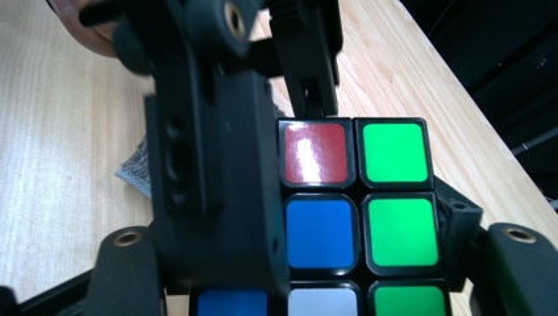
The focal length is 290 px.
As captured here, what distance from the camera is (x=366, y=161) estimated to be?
0.077 metres

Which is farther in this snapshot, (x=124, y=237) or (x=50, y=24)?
(x=50, y=24)

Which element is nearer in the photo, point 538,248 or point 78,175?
point 538,248

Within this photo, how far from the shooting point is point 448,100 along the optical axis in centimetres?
41.8

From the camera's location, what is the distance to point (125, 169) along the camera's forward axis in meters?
0.154

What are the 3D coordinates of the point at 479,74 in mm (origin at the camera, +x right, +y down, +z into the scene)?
(937, -389, 1323)

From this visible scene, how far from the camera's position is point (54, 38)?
0.204 meters

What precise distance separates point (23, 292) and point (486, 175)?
0.436 metres

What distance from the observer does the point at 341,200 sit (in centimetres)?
7.4

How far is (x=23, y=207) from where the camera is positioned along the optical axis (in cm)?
14.6

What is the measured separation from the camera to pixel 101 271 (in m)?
0.057

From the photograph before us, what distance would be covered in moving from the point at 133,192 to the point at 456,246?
0.165 metres

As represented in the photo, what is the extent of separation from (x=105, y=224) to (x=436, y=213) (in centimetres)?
16.1

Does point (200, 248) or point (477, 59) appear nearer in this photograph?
point (200, 248)

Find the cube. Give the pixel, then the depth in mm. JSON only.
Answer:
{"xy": [358, 203], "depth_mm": 76}

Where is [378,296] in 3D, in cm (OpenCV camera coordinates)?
(2.4, 3.4, 6.9)

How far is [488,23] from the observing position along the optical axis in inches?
46.55

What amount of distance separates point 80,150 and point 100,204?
0.038m
